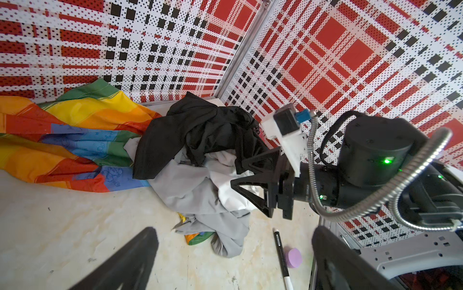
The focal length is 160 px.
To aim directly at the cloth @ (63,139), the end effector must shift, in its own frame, down.
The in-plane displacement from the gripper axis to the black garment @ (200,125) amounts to 0.08 m left and 0.06 m down.
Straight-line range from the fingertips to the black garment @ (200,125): 0.34 m.
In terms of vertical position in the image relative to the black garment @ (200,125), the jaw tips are further down.
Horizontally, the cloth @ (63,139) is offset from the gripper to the left.
